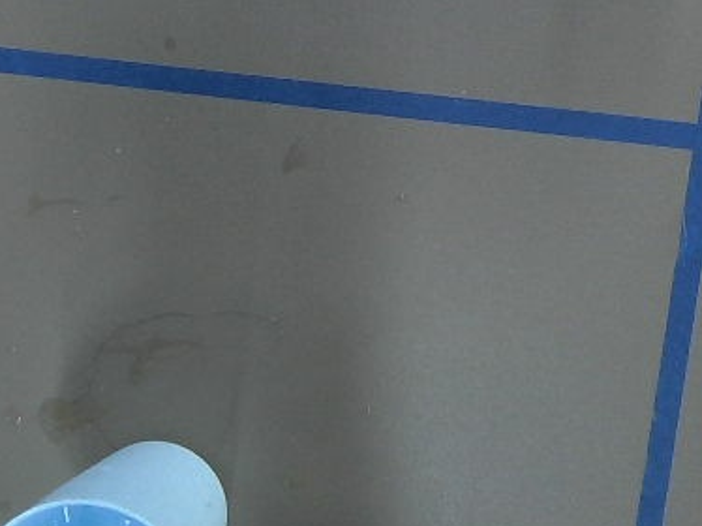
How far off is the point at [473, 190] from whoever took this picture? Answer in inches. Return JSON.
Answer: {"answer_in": 13.1}
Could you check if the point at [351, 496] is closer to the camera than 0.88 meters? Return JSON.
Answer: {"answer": true}
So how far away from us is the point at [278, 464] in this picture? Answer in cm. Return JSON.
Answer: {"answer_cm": 35.5}
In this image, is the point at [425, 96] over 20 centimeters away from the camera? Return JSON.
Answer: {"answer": true}
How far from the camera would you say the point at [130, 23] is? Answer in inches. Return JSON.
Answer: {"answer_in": 13.0}
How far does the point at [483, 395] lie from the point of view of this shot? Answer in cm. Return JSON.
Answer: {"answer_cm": 34.4}
